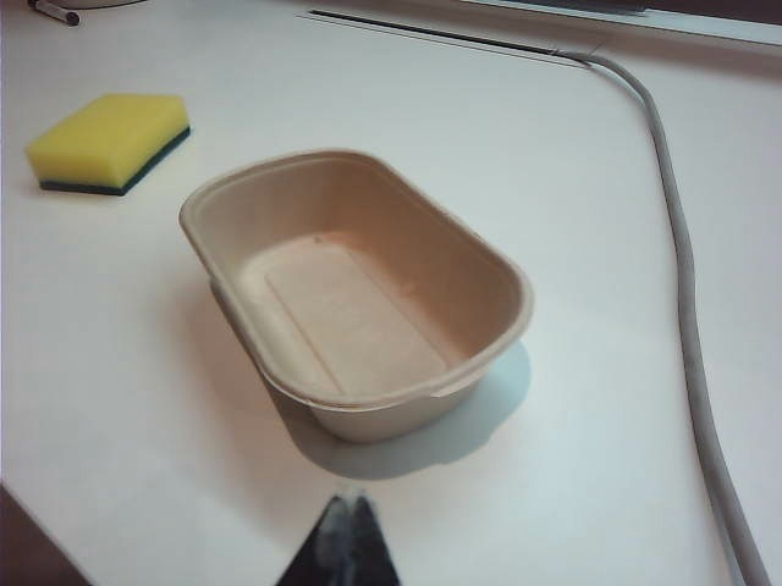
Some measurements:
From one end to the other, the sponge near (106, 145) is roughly 12.0 centimetres.
